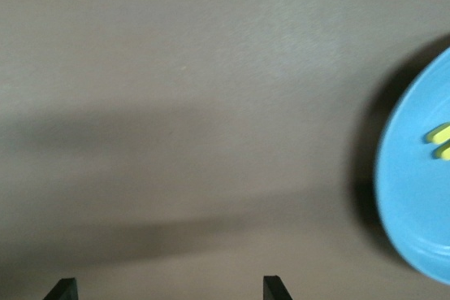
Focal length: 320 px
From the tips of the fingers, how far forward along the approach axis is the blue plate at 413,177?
0.077 meters

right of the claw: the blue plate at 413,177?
yes

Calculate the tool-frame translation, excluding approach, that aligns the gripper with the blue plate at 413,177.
right 0.180 meters; up 0.042 meters

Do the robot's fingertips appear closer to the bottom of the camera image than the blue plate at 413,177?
yes

